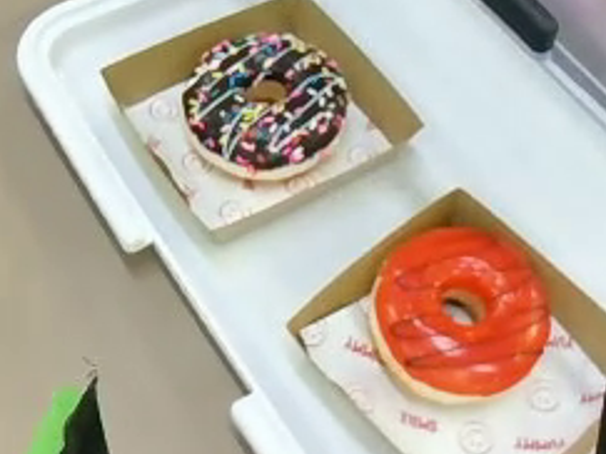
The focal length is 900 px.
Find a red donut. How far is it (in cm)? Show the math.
Pixel: (467, 273)
Endpoints: (372, 314), (549, 314)
Size in the image = 549 - 372 = 177 px
Actual size ≈ 8.9 cm
Depth = focal length × actual size / size in the image = 900 × 8.9 / 177 = 45.3 cm
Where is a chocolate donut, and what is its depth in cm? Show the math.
Pixel: (268, 98)
Endpoints: (183, 106), (347, 106)
Size in the image = 347 - 183 = 164 px
Actual size ≈ 9.2 cm
Depth = focal length × actual size / size in the image = 900 × 9.2 / 164 = 50.5 cm
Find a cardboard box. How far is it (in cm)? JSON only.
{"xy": [158, 68], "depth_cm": 52.7}
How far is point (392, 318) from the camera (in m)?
0.43
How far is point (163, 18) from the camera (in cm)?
56.4
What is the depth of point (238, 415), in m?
0.41
